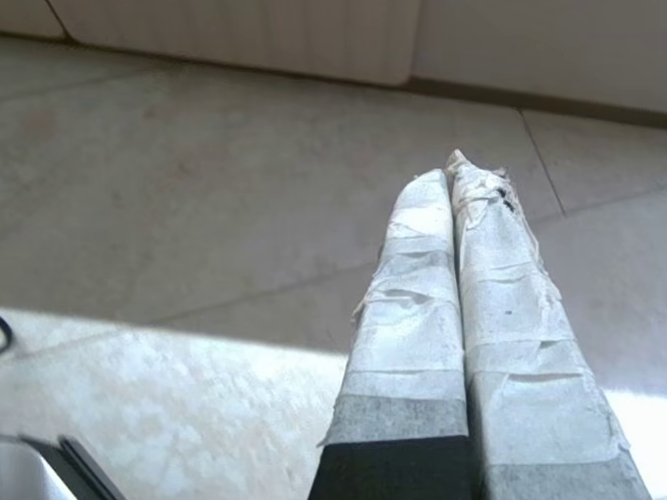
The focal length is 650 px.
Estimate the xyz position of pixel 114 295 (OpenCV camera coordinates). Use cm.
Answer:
(-24.7, 5.1, 75.9)

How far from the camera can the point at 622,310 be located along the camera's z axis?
0.747 meters

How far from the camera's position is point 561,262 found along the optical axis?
769mm

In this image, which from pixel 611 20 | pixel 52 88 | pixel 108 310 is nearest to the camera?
pixel 611 20

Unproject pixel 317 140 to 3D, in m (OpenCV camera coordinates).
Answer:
(-0.019, -0.142, 0.829)

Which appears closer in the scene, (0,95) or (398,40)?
(398,40)

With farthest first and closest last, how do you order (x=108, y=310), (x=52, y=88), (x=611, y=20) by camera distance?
(x=52, y=88) > (x=108, y=310) > (x=611, y=20)

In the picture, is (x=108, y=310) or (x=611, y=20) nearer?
(x=611, y=20)

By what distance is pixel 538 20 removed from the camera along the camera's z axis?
26.42 inches

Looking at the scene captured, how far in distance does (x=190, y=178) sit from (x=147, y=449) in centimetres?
31.9

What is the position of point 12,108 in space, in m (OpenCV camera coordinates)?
(-0.408, -0.183, 0.851)

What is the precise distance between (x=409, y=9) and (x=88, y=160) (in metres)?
0.439

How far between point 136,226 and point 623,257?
0.599 meters

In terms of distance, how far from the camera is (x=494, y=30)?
0.697m

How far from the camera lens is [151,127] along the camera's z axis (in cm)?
83.9

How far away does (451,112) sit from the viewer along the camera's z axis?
0.842m

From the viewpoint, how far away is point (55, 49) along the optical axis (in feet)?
2.899

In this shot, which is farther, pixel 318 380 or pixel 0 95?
pixel 0 95

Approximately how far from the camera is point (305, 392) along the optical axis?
71.4cm

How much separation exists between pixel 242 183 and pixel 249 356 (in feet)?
0.712

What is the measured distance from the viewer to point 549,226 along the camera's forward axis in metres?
0.786

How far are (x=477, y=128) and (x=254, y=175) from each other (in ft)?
0.980

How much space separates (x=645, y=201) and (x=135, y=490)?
692mm
